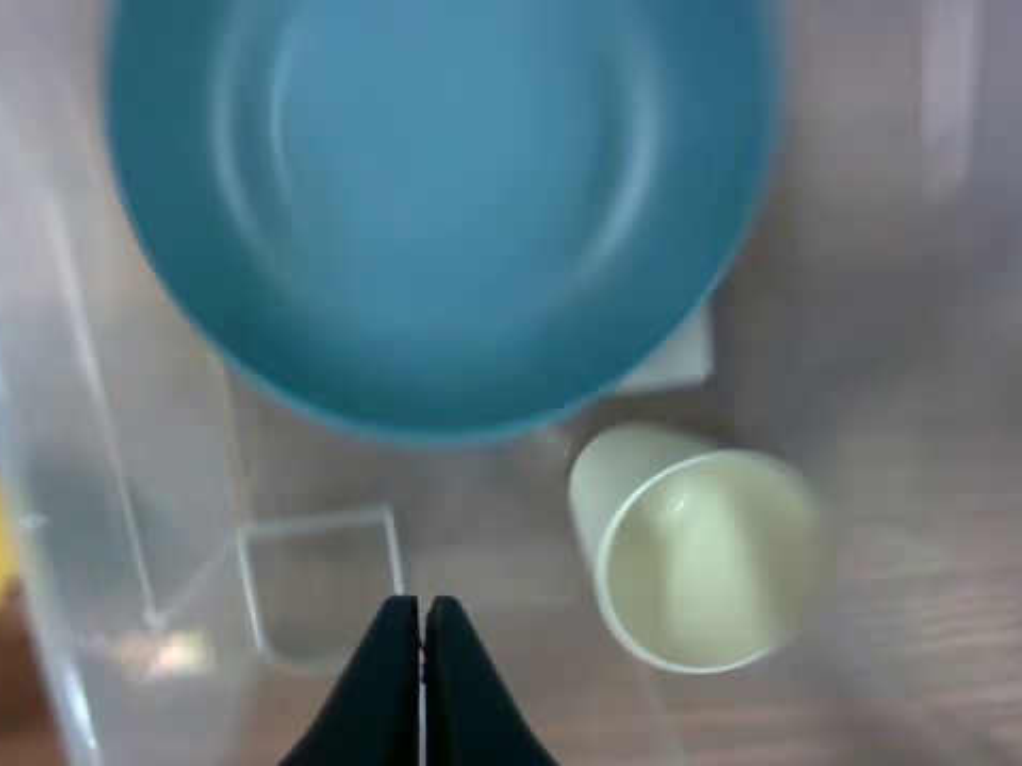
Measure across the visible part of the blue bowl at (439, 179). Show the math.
Real size ~ 20.8 cm
Edges: (133, 221), (750, 221)
Size in the image = 750 - 133 = 617 px
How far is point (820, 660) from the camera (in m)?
0.339
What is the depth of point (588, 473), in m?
0.286
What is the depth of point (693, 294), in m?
0.239
